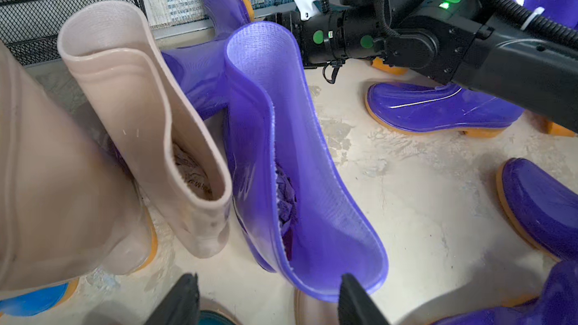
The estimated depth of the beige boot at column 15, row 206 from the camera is 14 cm.
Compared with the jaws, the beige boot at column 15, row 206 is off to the left.
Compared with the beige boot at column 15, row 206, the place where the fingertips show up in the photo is lower.
